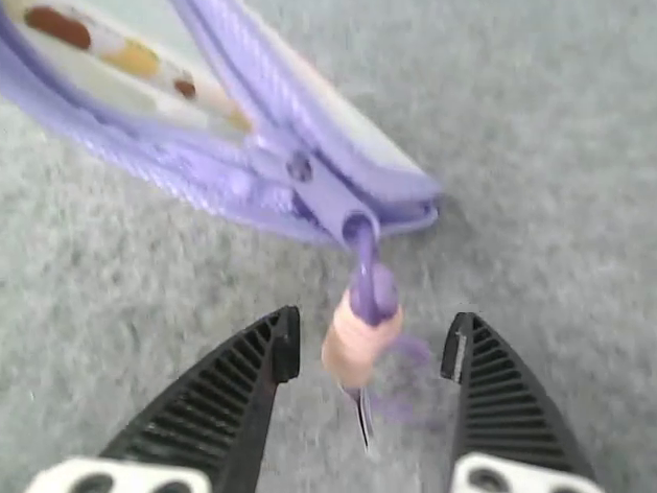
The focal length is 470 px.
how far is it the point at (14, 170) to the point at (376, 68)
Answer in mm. 255 millimeters
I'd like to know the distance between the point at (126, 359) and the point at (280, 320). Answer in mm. 151 millimeters
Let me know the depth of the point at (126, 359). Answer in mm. 242 millimeters
